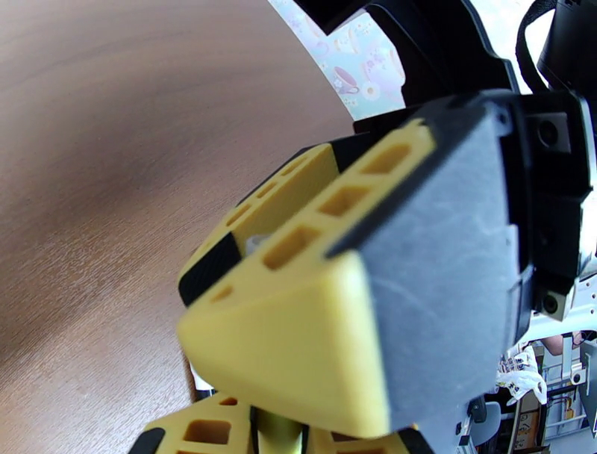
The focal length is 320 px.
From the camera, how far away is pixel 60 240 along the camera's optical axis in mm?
173

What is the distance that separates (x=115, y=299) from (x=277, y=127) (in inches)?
10.58

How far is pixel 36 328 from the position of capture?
5.73 inches

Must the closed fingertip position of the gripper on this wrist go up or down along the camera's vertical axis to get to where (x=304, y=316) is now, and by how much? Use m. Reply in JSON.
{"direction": "up", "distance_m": 0.039}

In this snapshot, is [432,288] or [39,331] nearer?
[432,288]

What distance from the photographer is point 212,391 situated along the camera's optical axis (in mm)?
217

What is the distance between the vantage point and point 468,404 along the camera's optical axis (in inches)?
23.45

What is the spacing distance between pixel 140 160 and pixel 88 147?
4.8 cm

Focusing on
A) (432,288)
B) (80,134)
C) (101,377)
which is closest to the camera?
(432,288)

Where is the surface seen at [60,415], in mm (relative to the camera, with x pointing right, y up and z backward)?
(-145, -116, -135)

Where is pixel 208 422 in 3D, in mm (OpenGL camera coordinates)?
(-19, -47, -68)

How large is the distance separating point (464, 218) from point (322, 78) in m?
0.53

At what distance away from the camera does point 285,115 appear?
0.38 m

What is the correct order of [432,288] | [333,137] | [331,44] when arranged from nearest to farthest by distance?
[432,288]
[333,137]
[331,44]

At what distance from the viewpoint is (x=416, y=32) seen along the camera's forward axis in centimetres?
6.8

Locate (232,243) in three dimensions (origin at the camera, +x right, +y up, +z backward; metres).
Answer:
(-0.013, -0.002, -0.080)

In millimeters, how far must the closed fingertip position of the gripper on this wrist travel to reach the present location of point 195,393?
155

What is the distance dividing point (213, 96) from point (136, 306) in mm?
226

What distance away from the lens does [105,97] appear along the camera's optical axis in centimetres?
21.9

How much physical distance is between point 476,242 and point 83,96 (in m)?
0.28

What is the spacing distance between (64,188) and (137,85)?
124 millimetres

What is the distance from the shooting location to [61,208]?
17.8 centimetres

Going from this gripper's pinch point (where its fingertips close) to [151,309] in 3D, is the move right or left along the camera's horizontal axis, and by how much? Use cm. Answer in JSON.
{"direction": "left", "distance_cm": 9.7}

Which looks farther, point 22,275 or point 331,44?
point 331,44

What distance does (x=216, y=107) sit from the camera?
0.31 m

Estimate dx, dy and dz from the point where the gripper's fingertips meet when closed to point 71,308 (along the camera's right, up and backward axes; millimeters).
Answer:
(-143, 1, -77)

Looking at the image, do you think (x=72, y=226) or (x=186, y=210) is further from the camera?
(x=186, y=210)
